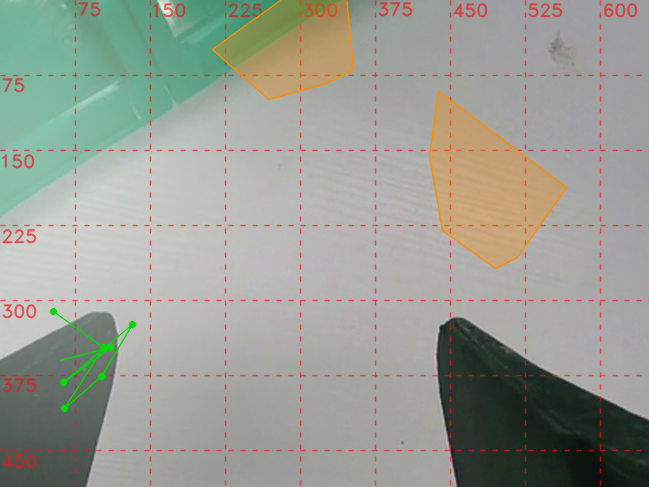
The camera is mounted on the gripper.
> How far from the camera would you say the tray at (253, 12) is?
26.1 cm.
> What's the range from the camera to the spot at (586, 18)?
35.7 cm.
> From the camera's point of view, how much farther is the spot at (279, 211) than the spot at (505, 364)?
21.2 cm.
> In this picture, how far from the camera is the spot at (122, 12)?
22.1 cm.
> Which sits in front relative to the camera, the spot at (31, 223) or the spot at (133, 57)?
The spot at (133, 57).
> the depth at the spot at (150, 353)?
31.4 cm.
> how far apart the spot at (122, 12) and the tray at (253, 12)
6.0 cm.
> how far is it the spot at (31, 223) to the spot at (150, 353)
8.5 cm.
